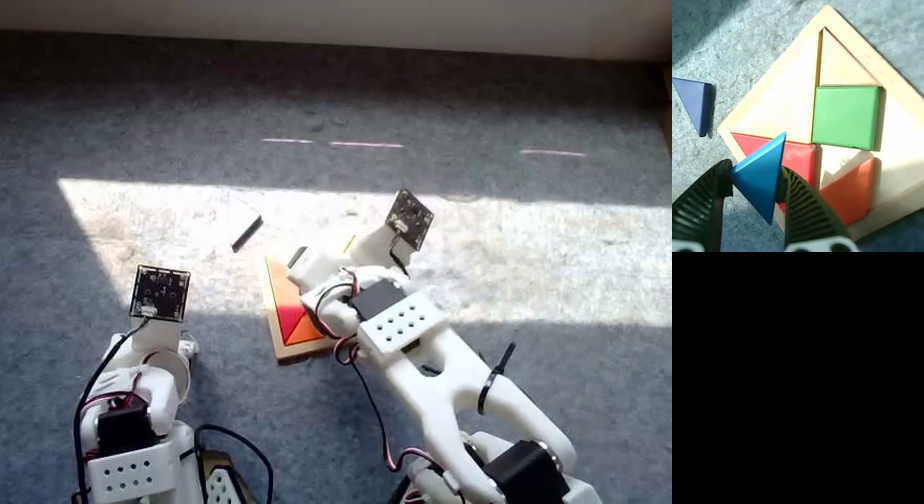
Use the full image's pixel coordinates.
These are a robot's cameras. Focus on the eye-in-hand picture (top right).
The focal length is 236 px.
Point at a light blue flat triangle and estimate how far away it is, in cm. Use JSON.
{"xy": [761, 168], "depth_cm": 11.1}
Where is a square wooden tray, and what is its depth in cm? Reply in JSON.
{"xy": [779, 100], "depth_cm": 16.2}
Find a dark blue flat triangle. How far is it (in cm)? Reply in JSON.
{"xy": [693, 102], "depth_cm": 20.8}
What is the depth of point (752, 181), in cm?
11.4
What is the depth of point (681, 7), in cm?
22.1
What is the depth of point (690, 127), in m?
0.23
